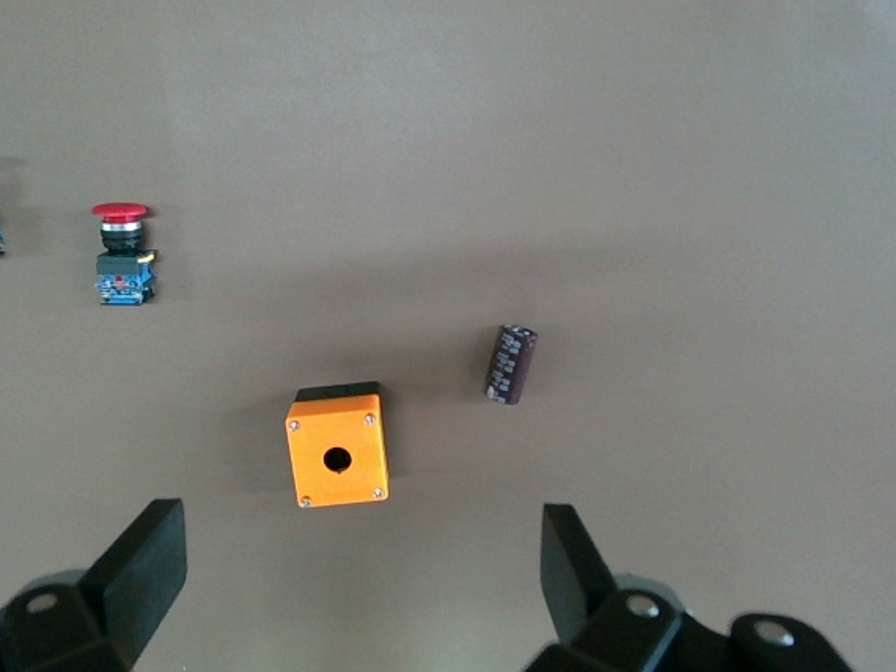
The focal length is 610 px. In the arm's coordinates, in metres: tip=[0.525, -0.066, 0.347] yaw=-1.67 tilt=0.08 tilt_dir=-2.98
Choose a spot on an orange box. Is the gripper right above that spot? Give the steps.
Orange box: pixel (334, 421)
Where the gripper would land: (383, 289)
Offset right in the image ≈ -0.039 m
Offset up in the image ≈ -0.092 m
Image right, in the arm's axes = (cos(yaw), sin(yaw)) = (cos(-1.67), sin(-1.67)) = (-0.099, -0.995)
Image up, in the arm's axes = (-sin(yaw), cos(yaw)) = (0.995, -0.099)
Move = offset right · image right + offset up · image up = -0.039 · (-0.099, -0.995) + (-0.092) · (0.995, -0.099) = (-0.088, 0.048) m
Target = tip + move = (0.525, -0.066) + (-0.088, 0.048) = (0.437, -0.018) m
Length of the move = √((-0.088)² + 0.048²) = 0.100 m
Lined up (within 0.02 m)? 0.100 ≥ 0.02, so no
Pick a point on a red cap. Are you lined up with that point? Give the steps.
Red cap: pixel (120, 212)
Where the gripper would land: (383, 289)
Offset right in the image ≈ -0.197 m
Offset up in the image ≈ 0.069 m
Image right, in the arm's axes = (cos(yaw), sin(yaw)) = (cos(-1.67), sin(-1.67)) = (-0.099, -0.995)
Image up, in the arm's axes = (-sin(yaw), cos(yaw)) = (0.995, -0.099)
Move = offset right · image right + offset up · image up = -0.197 · (-0.099, -0.995) + 0.069 · (0.995, -0.099) = (0.088, 0.189) m
Target = tip + move = (0.525, -0.066) + (0.088, 0.189) = (0.613, 0.123) m
Length of the move = √(0.088² + 0.189²) = 0.208 m
Lined up (within 0.02 m)? 0.208 ≥ 0.02, so no
